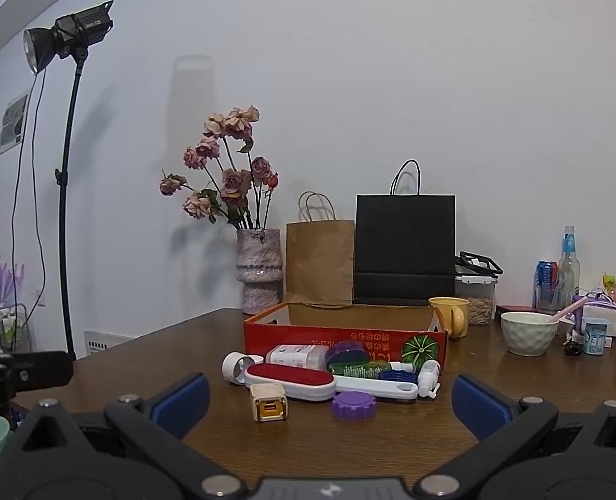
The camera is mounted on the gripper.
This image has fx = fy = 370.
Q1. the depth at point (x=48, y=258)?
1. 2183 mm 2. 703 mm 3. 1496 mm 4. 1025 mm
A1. 3

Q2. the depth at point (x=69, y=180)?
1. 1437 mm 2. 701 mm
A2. 1

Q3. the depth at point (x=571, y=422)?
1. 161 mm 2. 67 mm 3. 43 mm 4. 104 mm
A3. 2

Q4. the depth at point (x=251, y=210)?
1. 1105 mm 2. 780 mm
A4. 1

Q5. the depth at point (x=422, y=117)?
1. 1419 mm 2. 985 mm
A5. 2

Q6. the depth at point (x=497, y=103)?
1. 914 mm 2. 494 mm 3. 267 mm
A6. 1

